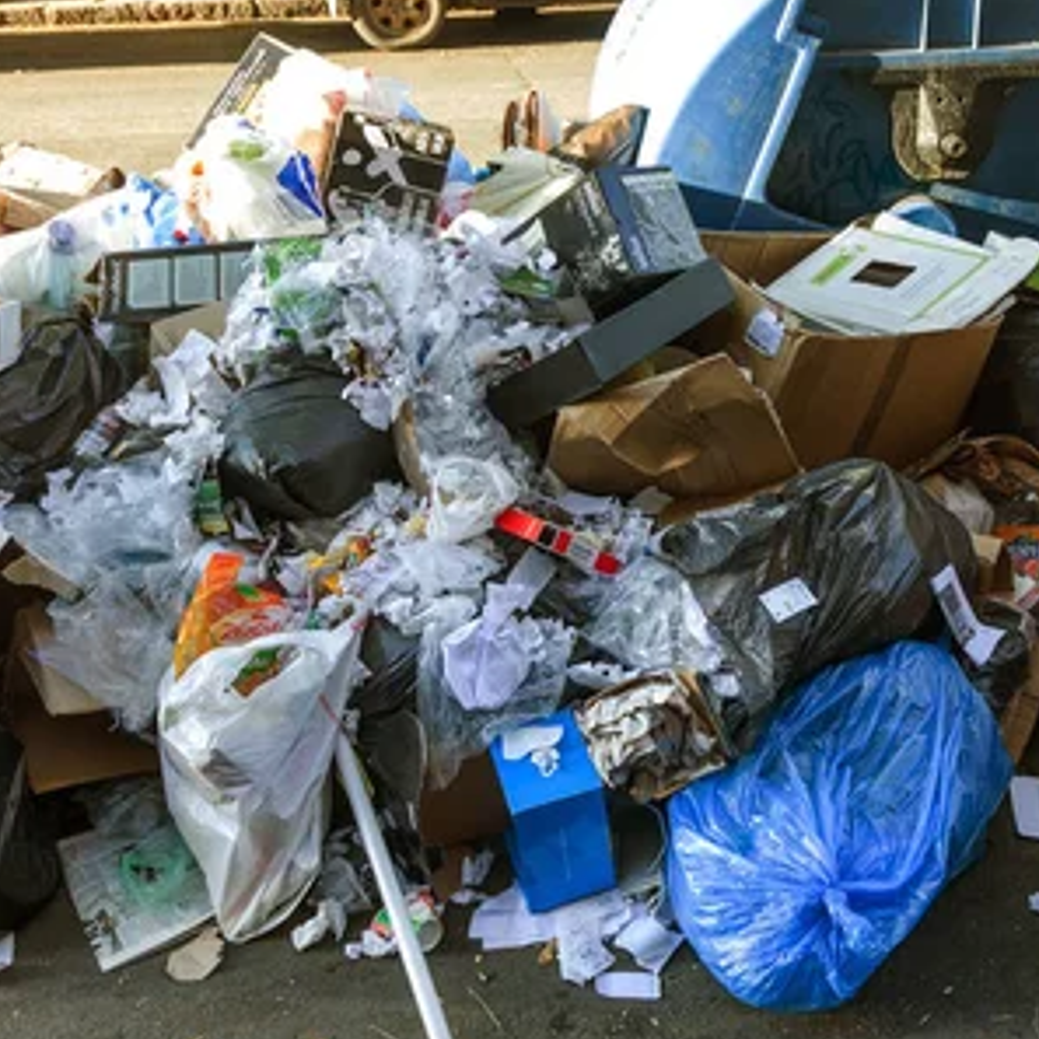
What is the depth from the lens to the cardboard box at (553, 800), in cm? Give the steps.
Opposite edges: (539, 718), (574, 903)
True span parallel to the image plane: about 30.9 cm
Span in the image = sqrt((574 - 539)^2 + (903 - 718)^2) = 188 px
Focal length: about 1330 px
Depth = focal length * true span / span in the image = 1330 * 30.9 / 188 = 218.6 cm
